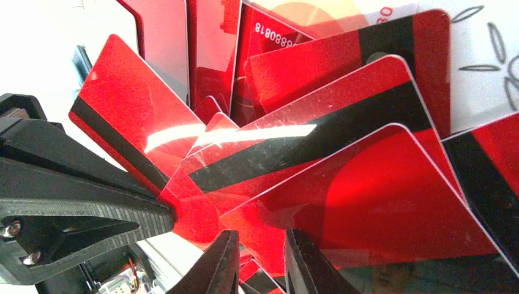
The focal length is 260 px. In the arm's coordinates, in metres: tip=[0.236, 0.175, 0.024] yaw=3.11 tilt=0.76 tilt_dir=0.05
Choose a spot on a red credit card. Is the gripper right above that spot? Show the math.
Red credit card: at (128, 111)
Spot straight below the gripper: (278, 232)
Offset right in the image: about -0.065 m
Offset up in the image: about 0.038 m
Image right, in the arm's axes = (cos(yaw), sin(yaw)) = (cos(3.11), sin(3.11)) = (-1.000, 0.032)
Image up, in the arm's axes = (-sin(yaw), cos(yaw)) = (-0.032, -1.000)
Move = offset right * image right + offset up * image up = -0.065 * (-1.000, 0.032) + 0.038 * (-0.032, -1.000) = (0.064, -0.040) m
New position = tip + move = (0.236, 0.175) + (0.064, -0.040) = (0.300, 0.135) m
Length of the move = sqrt(0.064^2 + (-0.040)^2) = 0.075 m
Lined up (within 0.02 m)? 0.075 >= 0.02, so no
